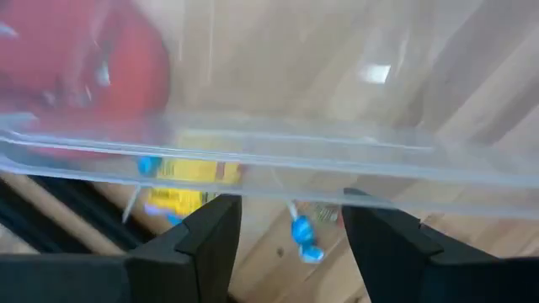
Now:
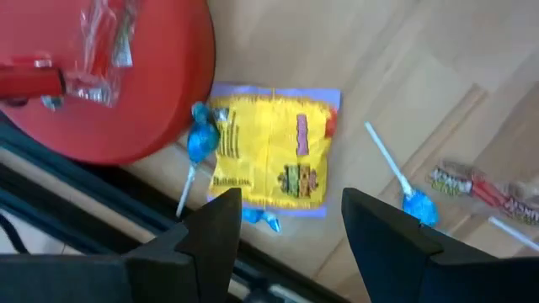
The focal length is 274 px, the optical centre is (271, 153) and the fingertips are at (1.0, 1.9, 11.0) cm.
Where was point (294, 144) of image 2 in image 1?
[214, 173]
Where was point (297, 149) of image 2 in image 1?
[216, 175]
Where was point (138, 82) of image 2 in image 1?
[112, 100]
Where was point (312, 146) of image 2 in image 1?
[227, 175]
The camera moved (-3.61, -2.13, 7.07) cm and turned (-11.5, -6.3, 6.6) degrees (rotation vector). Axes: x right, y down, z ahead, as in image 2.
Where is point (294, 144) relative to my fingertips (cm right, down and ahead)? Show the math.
Match in image 1: (214, 173)
Lens distortion: small
Corrected for the turn = (214, 173) rotated by (11.5, 6.3, -6.6) degrees = (244, 123)
Disparity in x = 244 − 294 = -50 px
Pixels from centre = 244 − 271 = -27 px
Depth = (focal length × move right − pixels from centre × move ahead) ÷ disparity = (274 × (-3.61) − (-27) × 7.07) ÷ (-50) = (-989.14 − (-190.89)) ÷ (-50) = -798.25 ÷ (-50) = 16.0 cm
Right of the camera = (x − centre x) × depth ÷ focal length = (294 − 271) × 16.0 ÷ 274 = 1.3 cm
Down from the camera = (y − centre y) × depth ÷ focal length = (144 − 153) × 16.0 ÷ 274 = -0.5 cm
Offset = (right, down, depth) − fingertips = (1.3, -0.5, 16.0) − (1.0, 1.9, 11.0) = (0.3, -2.4, 5.0) cm
Between the fingers? no
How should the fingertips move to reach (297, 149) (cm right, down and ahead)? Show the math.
Match in image 1: (216, 175)
Lens distortion: small
Corrected for the turn = (216, 175) rotated by (11.5, 6.3, -6.6) degrees = (246, 124)
Disparity in x = 246 − 297 = -51 px
Pixels from centre = 246 − 271 = -25 px
Depth = (focal length × move right − pixels from centre × move ahead) ÷ disparity = (274 × (-3.61) − (-25) × 7.07) ÷ (-51) = (-989.14 − (-176.75)) ÷ (-51) = -812.39 ÷ (-51) = 15.9 cm
Right of the camera = (x − centre x) × depth ÷ focal length = (297 − 271) × 15.9 ÷ 274 = 1.5 cm
Down from the camera = (y − centre y) × depth ÷ focal length = (149 − 153) × 15.9 ÷ 274 = -0.2 cm
Offset = (right, down, depth) − fingertips = (1.5, -0.2, 15.9) − (1.0, 1.9, 11.0) = (0.5, -2.1, 4.9) cm
Between the fingers? no
